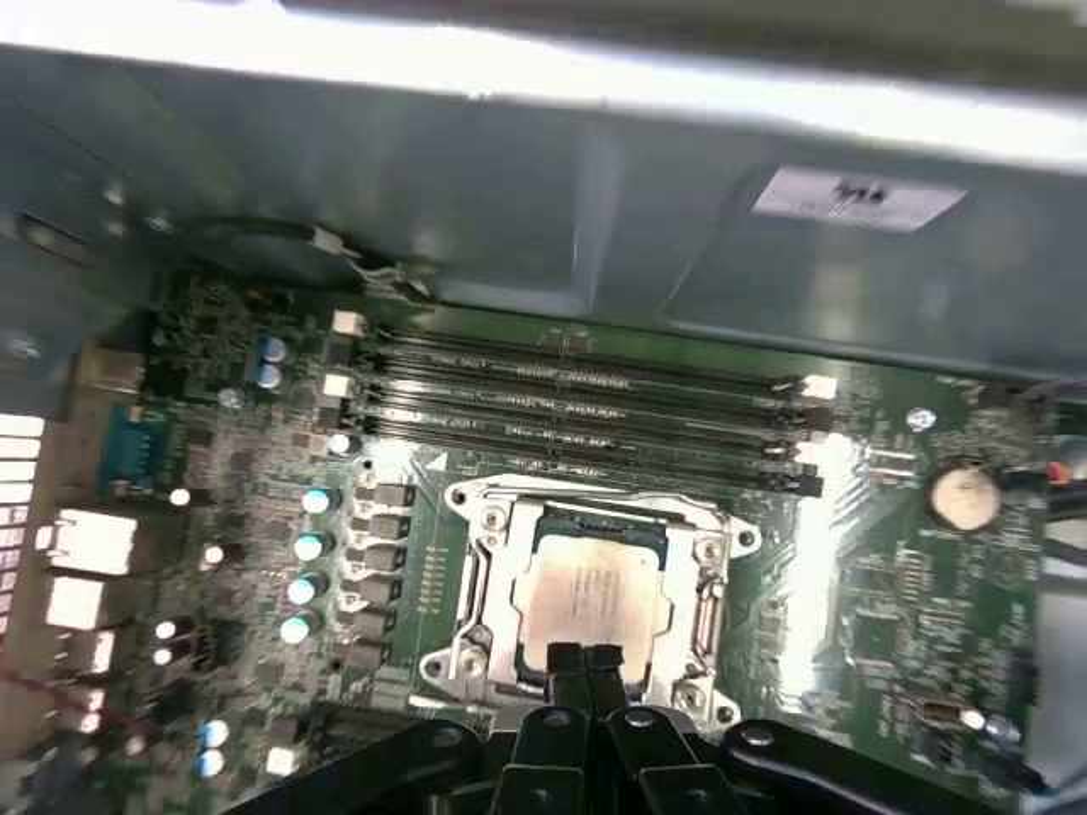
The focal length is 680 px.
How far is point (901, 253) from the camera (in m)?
0.135
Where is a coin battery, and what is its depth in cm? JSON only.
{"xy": [963, 493], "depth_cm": 21.2}
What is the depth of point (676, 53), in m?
0.078
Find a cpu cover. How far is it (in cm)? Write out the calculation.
Pixel: (700, 586)
Edge pixels: (461, 584), (723, 614)
Span in pixels = sqrt((723 - 461)**2 + (614 - 584)**2) = 264 px
Real span ~ 8.3 cm
Distance = focal length * real span / span in pixels = 680 * 8.3 / 264 = 21.4 cm
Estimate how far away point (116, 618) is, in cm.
20.4
